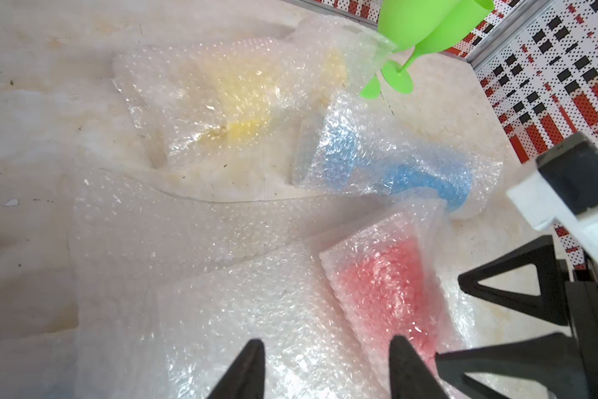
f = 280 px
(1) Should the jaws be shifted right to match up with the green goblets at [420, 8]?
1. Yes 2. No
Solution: 1
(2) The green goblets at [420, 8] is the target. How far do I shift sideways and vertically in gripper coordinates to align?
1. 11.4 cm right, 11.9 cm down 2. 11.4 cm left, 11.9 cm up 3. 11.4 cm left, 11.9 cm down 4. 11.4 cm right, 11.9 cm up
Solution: 4
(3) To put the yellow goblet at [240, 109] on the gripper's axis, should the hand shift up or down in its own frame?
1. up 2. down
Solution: 1
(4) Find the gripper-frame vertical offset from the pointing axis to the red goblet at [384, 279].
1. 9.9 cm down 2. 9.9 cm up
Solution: 1
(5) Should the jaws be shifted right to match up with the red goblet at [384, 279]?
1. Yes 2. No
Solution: 1
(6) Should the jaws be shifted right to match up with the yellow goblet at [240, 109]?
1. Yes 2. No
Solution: 2
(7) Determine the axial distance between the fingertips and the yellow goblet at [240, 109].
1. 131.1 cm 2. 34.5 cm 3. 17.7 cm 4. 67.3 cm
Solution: 3
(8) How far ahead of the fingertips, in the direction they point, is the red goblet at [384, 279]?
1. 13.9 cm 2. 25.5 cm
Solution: 1
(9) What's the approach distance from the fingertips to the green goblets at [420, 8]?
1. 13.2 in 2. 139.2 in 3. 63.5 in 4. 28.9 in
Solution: 1
